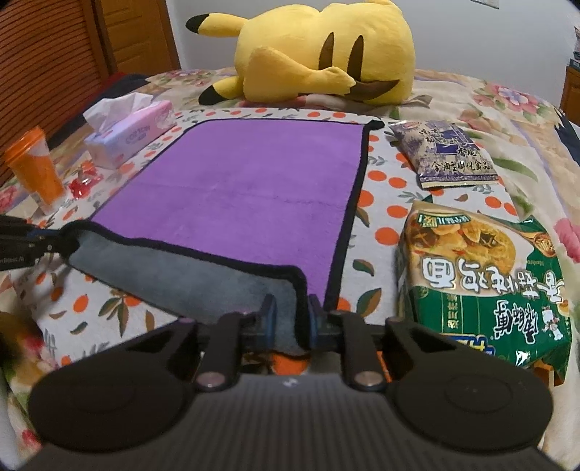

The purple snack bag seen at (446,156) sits 26 centimetres from the camera.
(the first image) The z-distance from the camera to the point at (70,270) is 22 centimetres.
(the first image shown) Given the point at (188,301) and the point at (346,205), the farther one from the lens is the point at (346,205).
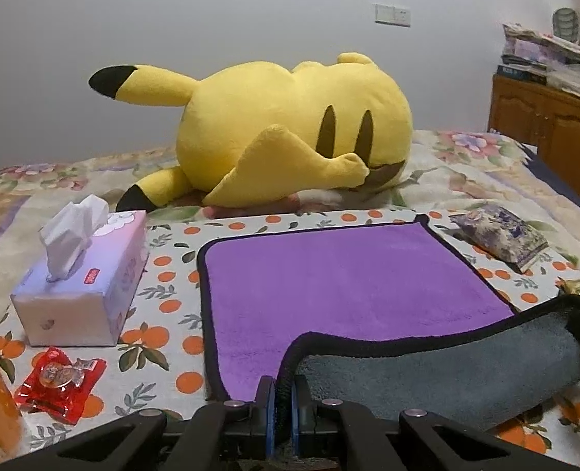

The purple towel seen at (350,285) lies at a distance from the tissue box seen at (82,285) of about 24 centimetres.
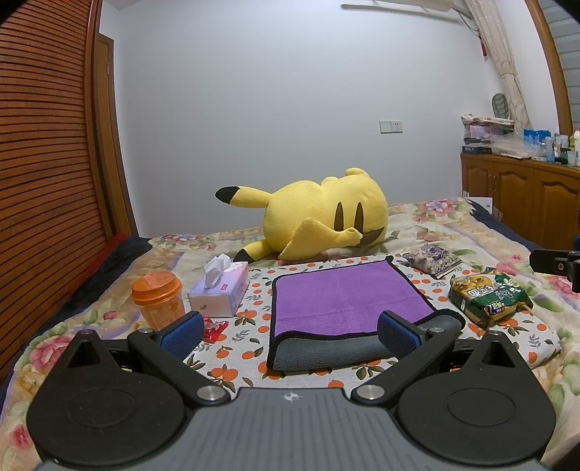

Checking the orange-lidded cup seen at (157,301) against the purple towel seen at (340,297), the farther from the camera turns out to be the purple towel.
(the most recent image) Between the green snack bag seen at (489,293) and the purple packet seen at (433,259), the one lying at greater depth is the purple packet.
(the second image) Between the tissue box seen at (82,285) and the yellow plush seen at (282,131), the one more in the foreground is the tissue box.
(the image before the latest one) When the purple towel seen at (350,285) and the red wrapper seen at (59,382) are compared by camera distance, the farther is the purple towel.
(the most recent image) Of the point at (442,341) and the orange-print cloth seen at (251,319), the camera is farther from the orange-print cloth seen at (251,319).
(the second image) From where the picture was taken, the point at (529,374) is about 20 centimetres away.
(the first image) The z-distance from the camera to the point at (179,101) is 64 centimetres.
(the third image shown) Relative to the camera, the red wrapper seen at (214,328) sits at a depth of 45 centimetres.
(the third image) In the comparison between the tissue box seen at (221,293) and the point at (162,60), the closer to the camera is the tissue box seen at (221,293).
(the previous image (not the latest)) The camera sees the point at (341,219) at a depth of 51 centimetres.
